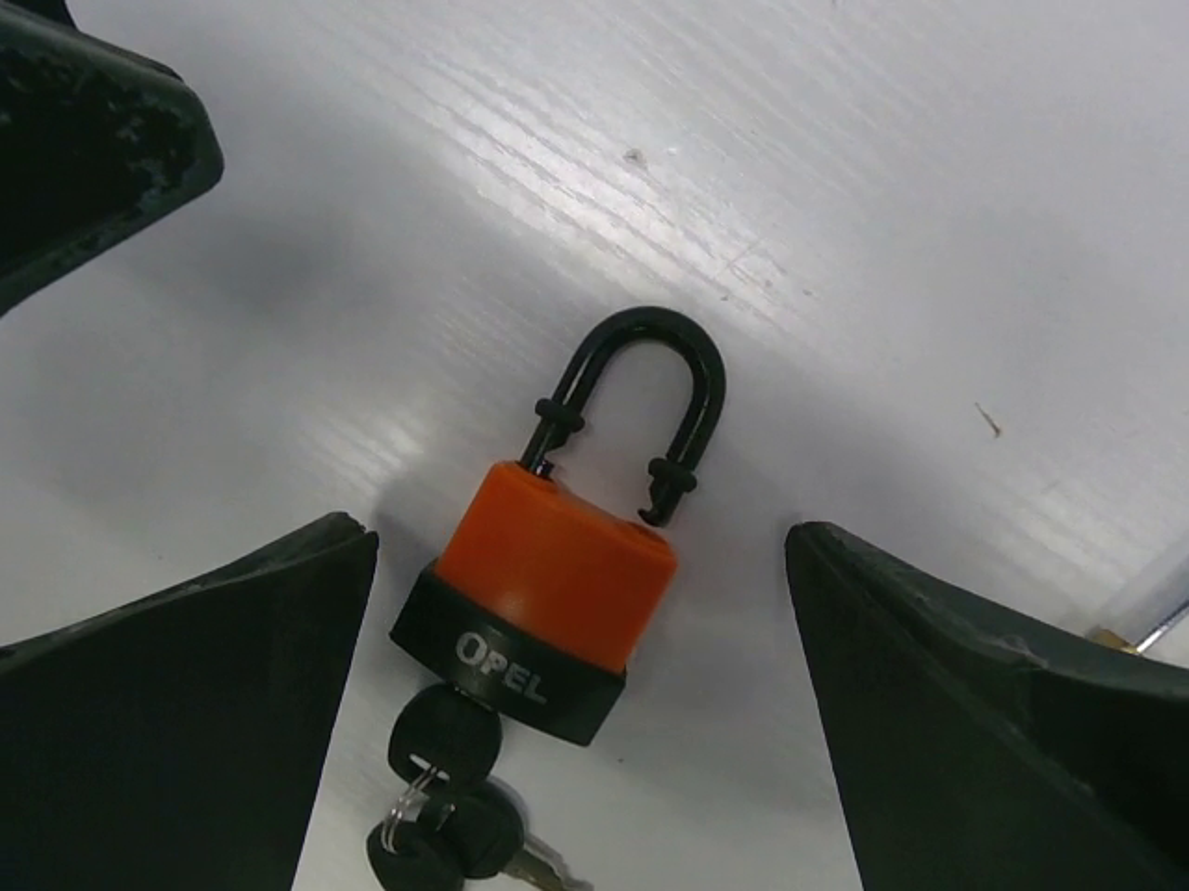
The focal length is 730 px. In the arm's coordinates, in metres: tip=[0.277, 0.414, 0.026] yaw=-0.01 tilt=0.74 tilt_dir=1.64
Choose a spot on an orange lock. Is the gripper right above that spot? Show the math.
Orange lock: at (530, 613)
Going straight down, the gripper lands at: (577, 531)
Gap right in the image ≈ -0.008 m
Gap up in the image ≈ -0.014 m
Image right, in the arm's axes = (cos(yaw), sin(yaw)) = (cos(-0.01), sin(-0.01)) = (1.000, -0.010)
Image up, in the arm's axes = (-sin(yaw), cos(yaw)) = (0.010, 1.000)
Move = gap right × image right + gap up × image up = -0.008 × (1.000, -0.010) + (-0.014) × (0.010, 1.000) = (-0.008, -0.014) m
Goal = tip + move = (0.277, 0.414) + (-0.008, -0.014) = (0.269, 0.400) m
Distance to move = √((-0.008)² + (-0.014)²) = 0.016 m
Lined up (within 0.02 m)? 0.016 < 0.02, so yes
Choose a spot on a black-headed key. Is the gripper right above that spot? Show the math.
Black-headed key: at (418, 864)
Going straight down, the gripper lands at: (577, 531)
Gap right in the image ≈ -0.035 m
Gap up in the image ≈ -0.079 m
Image right, in the arm's axes = (cos(yaw), sin(yaw)) = (cos(-0.01), sin(-0.01)) = (1.000, -0.010)
Image up, in the arm's axes = (-sin(yaw), cos(yaw)) = (0.010, 1.000)
Move = gap right × image right + gap up × image up = -0.035 × (1.000, -0.010) + (-0.079) × (0.010, 1.000) = (-0.036, -0.079) m
Goal = tip + move = (0.277, 0.414) + (-0.036, -0.079) = (0.241, 0.335) m
Distance to move = √((-0.036)² + (-0.079)²) = 0.087 m
Lined up (within 0.02 m)? 0.087 ≥ 0.02, so no
